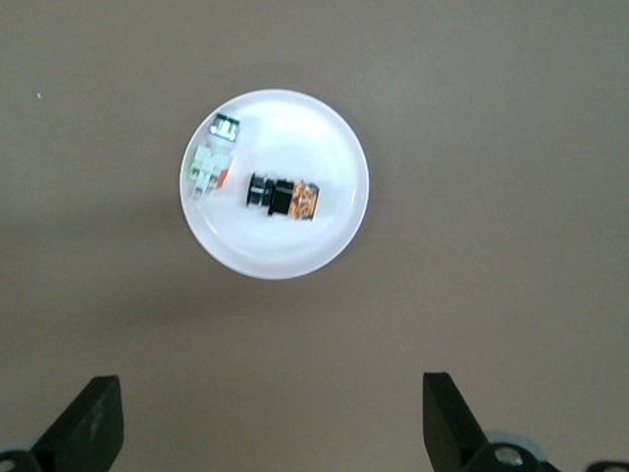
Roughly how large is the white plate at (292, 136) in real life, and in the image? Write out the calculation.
Real size ≈ 18.4 cm
Opposite edges: (274, 90), (274, 278)
Size in pixels = 278 - 90 = 188 px
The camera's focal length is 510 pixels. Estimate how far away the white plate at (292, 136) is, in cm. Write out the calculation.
Distance = focal length · real size / size in pixels = 510 · 18.4 / 188 = 49.9 cm
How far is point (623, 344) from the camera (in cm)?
53.4
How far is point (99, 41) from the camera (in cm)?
50.0
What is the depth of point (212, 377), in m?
0.54
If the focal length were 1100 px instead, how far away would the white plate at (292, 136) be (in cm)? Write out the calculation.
Distance = focal length · real size / size in pixels = 1100 · 18.4 / 188 = 107.7 cm
